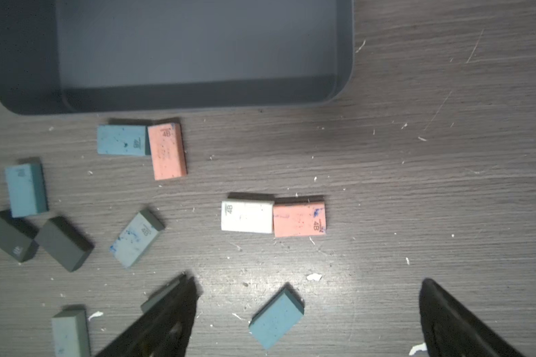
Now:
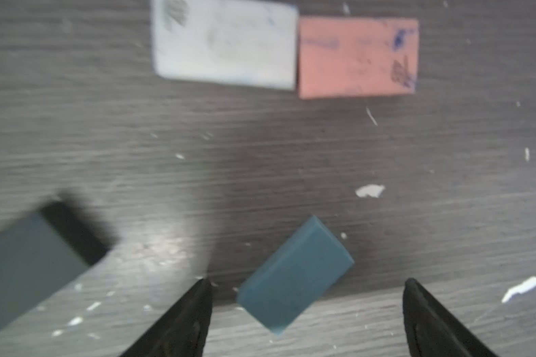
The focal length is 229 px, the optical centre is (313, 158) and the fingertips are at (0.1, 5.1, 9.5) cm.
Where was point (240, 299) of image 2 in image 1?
[250, 327]
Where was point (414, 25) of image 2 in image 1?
[322, 206]
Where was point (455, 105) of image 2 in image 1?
[356, 235]
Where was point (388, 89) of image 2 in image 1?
[313, 233]
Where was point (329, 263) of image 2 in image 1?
[292, 314]
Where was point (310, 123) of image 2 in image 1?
[282, 244]
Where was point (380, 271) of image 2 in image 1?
[324, 323]
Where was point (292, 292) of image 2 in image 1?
[273, 327]
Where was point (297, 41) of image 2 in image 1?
[272, 216]
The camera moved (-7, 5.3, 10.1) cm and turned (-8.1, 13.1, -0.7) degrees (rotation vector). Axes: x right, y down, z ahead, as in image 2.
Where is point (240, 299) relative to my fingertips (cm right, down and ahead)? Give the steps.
In image 1: (250, 327)
Lens distortion: small
With the camera's turn undone = (250, 327) rotated by (8.1, -13.1, 0.7) degrees = (196, 293)
Parallax in x = 196 - 240 = -44 px
Pixels from centre = 196 - 313 = -117 px
Depth = (focal length * move right - pixels from centre * move ahead) / parallax = (229 * (-7) - (-117) * 10.1) / (-44) = (-1603 - (-1181.7)) / (-44) = -421.3 / (-44) = 9.6 cm
Right of the camera: about -3.0 cm
Down from the camera: about 5.5 cm
From the fingertips = (right, down, depth) - fingertips = (-3.0, 5.5, 9.6) - (0.1, 5.1, 9.5) = (-3.1, 0.4, 0.1) cm
Would closing now pinch that exact spot? maybe
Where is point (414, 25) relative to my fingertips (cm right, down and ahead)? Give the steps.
In image 1: (322, 206)
Lens distortion: small, but non-square pixels can throw off triangulation
Estimated depth: about 7.9 cm
Right of the camera: about 3.5 cm
Down from the camera: about -4.3 cm
From the fingertips = (right, down, depth) - fingertips = (3.5, -4.3, 7.9) - (0.1, 5.1, 9.5) = (3.4, -9.4, -1.6) cm
Would closing now pinch that exact spot? no
